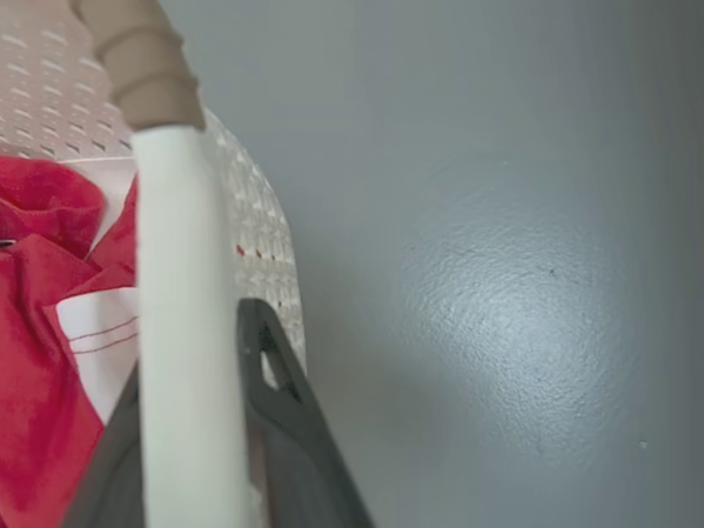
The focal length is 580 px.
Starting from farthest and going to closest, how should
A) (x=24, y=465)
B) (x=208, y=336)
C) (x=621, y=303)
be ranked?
(x=621, y=303), (x=24, y=465), (x=208, y=336)

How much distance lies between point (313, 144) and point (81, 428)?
0.15 metres

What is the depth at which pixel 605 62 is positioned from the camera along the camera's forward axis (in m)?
0.25

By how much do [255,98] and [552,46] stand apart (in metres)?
0.12

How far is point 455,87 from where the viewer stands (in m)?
0.25

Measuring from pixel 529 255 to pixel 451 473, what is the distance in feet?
0.29

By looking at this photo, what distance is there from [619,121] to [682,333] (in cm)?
8.0

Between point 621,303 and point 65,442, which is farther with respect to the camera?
point 621,303

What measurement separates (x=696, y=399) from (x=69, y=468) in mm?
217

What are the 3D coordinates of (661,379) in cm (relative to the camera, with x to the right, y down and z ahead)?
(10.7, 4.1, 23.9)

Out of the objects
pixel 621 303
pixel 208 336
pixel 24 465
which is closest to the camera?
pixel 208 336

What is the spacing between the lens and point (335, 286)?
0.25 metres

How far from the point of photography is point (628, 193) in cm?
24.4

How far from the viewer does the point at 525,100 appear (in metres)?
0.25

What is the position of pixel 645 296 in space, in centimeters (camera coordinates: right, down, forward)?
(10.3, 1.2, 24.1)

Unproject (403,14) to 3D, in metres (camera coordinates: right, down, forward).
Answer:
(0.021, -0.105, 0.256)

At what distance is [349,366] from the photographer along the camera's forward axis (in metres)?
0.24

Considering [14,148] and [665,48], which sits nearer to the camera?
[14,148]

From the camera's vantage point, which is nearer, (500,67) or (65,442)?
(65,442)

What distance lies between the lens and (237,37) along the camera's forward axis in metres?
0.25

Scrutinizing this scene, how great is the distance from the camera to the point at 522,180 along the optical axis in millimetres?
248

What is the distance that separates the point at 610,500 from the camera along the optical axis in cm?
23.8

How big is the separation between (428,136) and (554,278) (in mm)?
73
